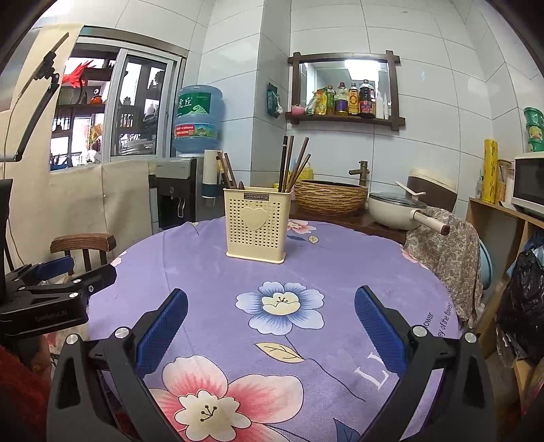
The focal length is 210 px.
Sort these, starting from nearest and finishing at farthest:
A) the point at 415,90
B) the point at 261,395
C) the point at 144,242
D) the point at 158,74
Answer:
the point at 261,395 → the point at 144,242 → the point at 415,90 → the point at 158,74

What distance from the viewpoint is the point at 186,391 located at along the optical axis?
14.6 cm

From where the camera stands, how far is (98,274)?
0.402ft

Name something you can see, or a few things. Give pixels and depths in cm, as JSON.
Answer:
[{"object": "white pan", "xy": [397, 207], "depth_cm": 70.4}, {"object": "cloth-draped chair", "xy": [445, 248], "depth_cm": 61.5}, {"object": "woven basket", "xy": [330, 197], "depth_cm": 88.0}, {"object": "table", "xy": [340, 271], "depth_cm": 41.1}]

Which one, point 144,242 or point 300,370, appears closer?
point 300,370

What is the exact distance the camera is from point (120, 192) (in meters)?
0.88

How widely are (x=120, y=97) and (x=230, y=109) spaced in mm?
687

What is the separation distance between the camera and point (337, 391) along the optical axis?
0.15m

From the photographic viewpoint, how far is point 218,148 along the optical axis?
113.5 centimetres

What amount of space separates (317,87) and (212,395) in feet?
5.07

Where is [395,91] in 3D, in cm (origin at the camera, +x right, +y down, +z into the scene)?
(74.6, -82.5, 88.7)

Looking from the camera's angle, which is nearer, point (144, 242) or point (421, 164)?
point (144, 242)

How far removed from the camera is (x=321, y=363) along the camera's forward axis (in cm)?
19.3

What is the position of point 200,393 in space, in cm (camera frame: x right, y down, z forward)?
(-6.9, 16.0, 14.7)

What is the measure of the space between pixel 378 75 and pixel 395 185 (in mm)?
736

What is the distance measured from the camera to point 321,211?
0.93 metres

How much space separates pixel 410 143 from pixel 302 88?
0.80m

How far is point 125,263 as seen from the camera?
1.241ft
